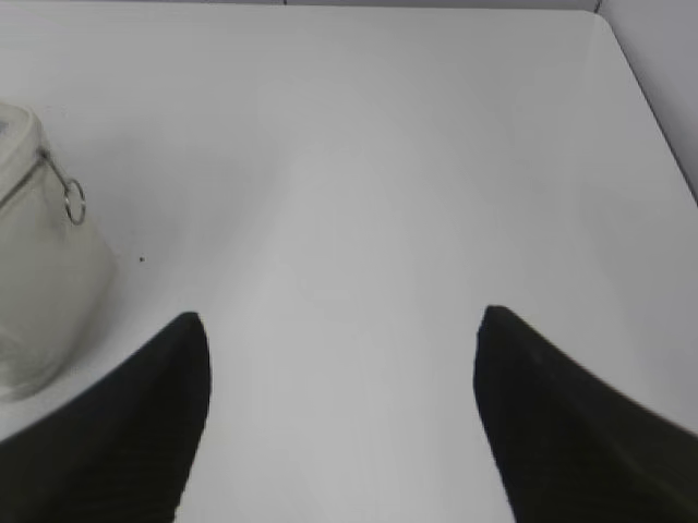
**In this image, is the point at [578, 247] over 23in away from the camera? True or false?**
False

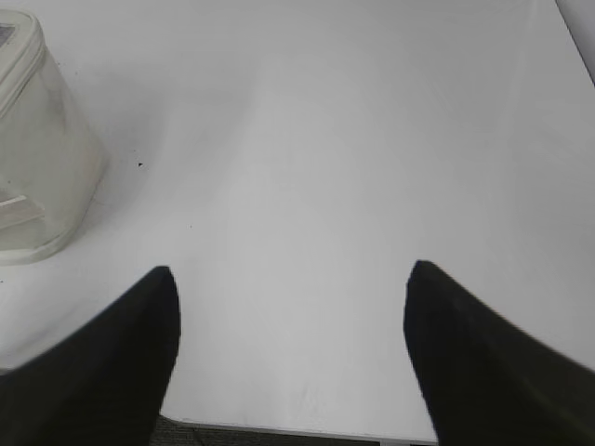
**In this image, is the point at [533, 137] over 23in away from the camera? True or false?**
False

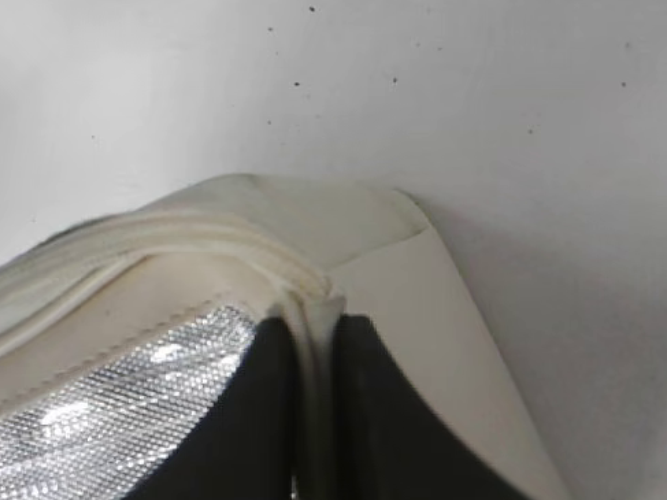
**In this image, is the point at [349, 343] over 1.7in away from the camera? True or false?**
True

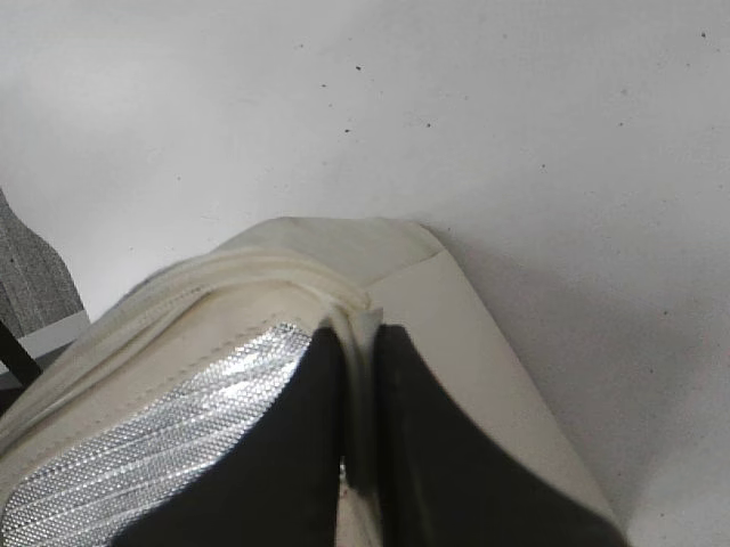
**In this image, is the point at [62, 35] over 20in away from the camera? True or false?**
False

